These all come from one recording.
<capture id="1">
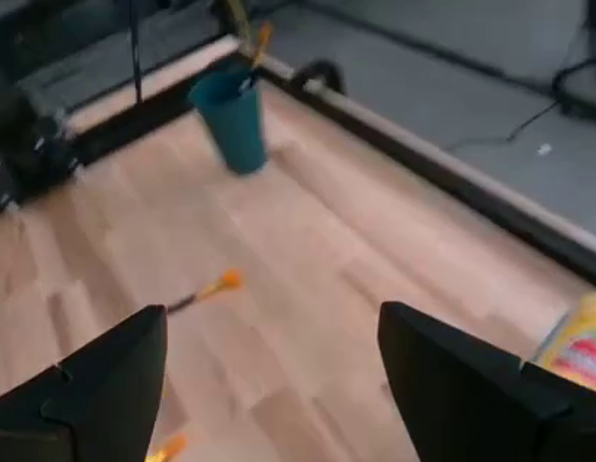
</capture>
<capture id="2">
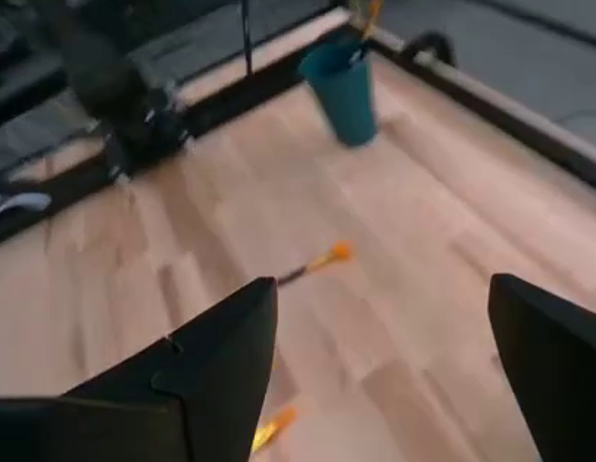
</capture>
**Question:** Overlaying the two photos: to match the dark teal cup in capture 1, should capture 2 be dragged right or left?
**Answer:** left

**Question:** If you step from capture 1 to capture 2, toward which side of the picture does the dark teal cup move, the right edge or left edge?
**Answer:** right edge

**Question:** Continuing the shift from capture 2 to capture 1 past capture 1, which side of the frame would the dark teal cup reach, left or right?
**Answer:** left

